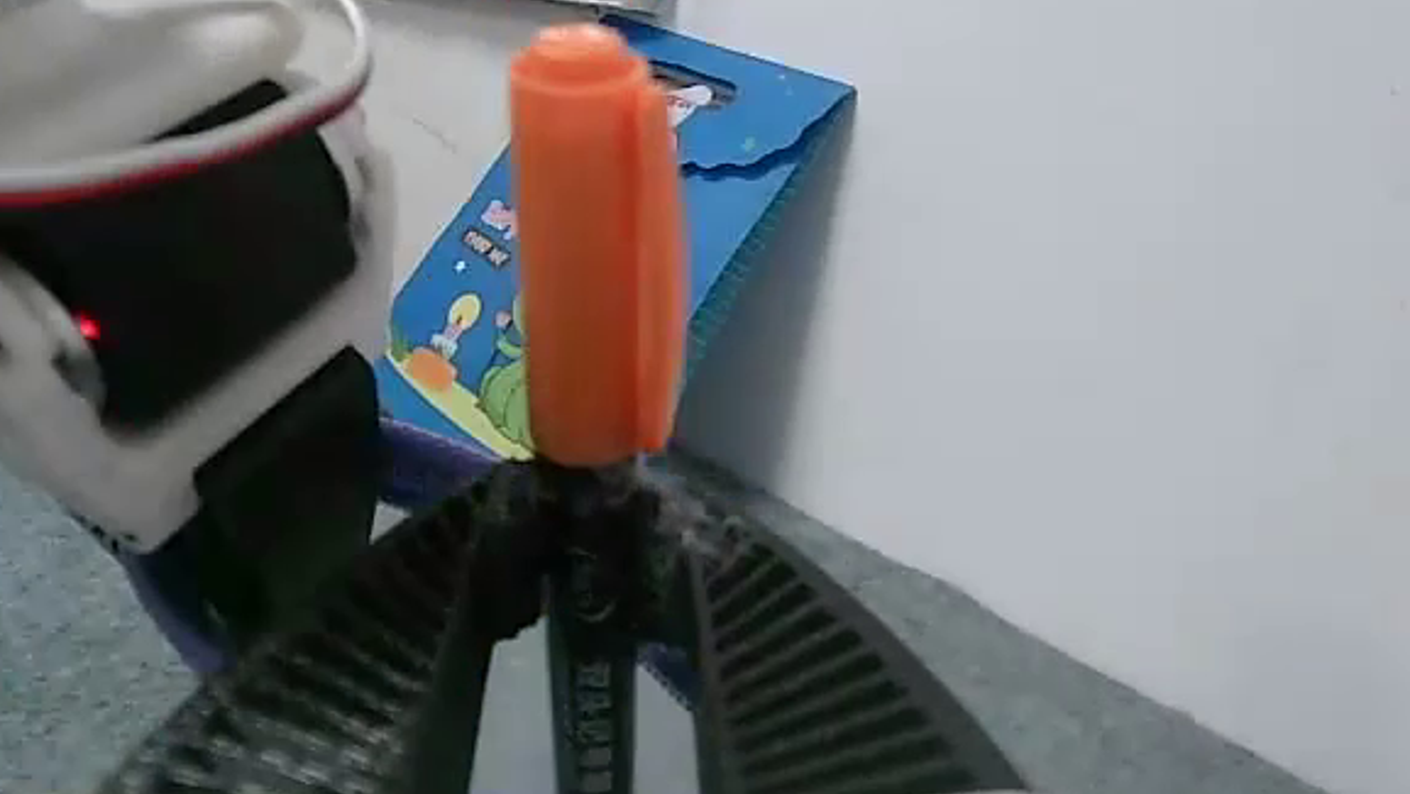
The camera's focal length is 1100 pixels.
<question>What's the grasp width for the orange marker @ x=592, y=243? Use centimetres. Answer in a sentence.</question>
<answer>Measured across, the orange marker @ x=592, y=243 comes to 1.8 cm.</answer>
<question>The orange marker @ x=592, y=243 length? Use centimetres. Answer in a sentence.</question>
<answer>Based on the photo, the length of the orange marker @ x=592, y=243 is estimated at 4.6 cm.</answer>
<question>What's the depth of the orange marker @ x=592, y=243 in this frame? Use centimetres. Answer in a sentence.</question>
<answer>Looking through the camera, the orange marker @ x=592, y=243 is about 10.7 cm away.</answer>
